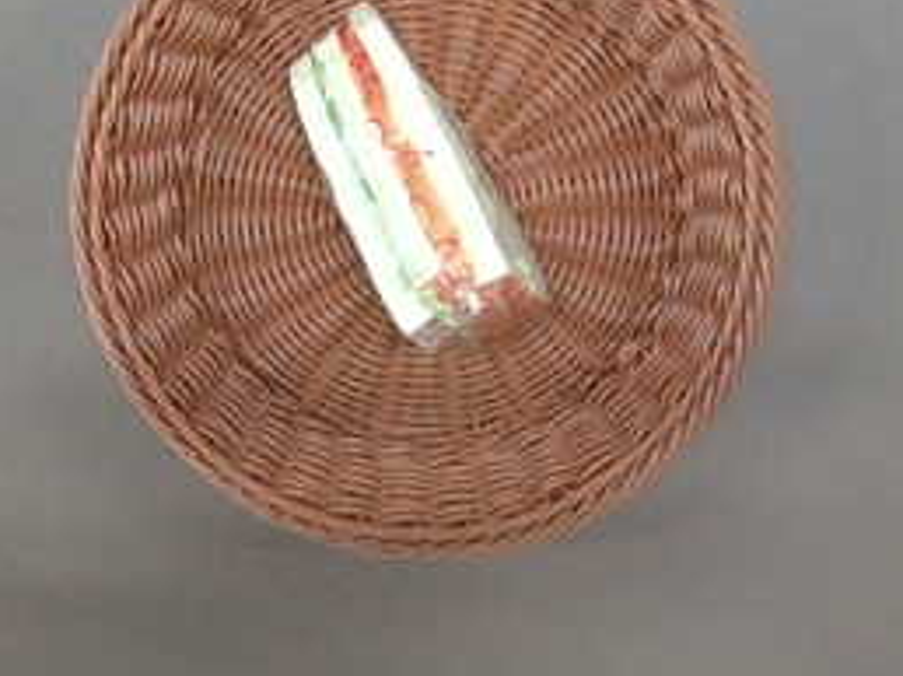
### Where would the basket at (194, 341) land, bottom or top, once the image is given a quarter-turn counterclockwise?
Bottom

### Sweeping your eyes across from the right edge, would the basket at (194, 341) be seen after or before the midpoint?
After

